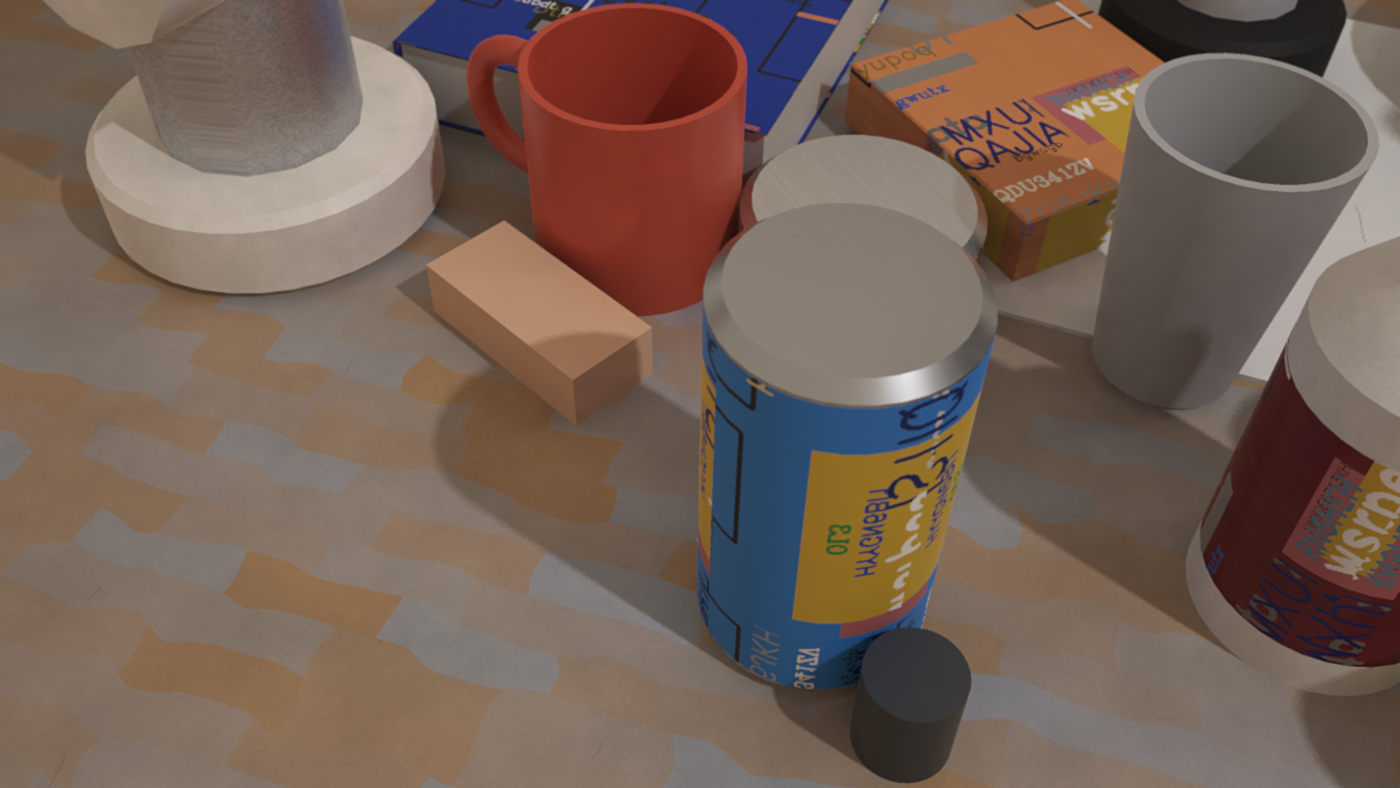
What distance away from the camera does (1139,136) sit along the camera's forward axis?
0.375 metres

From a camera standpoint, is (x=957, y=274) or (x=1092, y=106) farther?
(x=1092, y=106)

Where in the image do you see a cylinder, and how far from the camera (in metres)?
[909, 704], 0.321 metres

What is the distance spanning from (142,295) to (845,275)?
287 millimetres

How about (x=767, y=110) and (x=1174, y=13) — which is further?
(x=1174, y=13)

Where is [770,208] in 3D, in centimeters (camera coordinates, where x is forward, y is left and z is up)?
(44.4, -2.4, 6.3)

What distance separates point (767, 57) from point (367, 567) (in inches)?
9.97

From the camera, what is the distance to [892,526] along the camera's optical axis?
0.305m

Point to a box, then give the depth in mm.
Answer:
(1017, 123), 492 mm

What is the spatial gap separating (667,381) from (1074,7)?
0.256 m

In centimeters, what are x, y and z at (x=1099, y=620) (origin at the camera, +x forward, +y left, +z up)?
(37.6, -11.5, -6.5)

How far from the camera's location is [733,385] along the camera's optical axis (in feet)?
0.938

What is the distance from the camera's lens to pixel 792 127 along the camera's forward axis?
20.24 inches

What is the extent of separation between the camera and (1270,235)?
366 mm

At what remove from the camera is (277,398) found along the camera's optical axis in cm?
43.1

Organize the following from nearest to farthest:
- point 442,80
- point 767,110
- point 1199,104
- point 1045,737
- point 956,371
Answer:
point 956,371, point 1045,737, point 1199,104, point 767,110, point 442,80

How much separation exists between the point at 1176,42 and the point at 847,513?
0.325m

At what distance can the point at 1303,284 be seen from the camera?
1.555 ft

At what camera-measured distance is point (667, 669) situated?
0.363 m
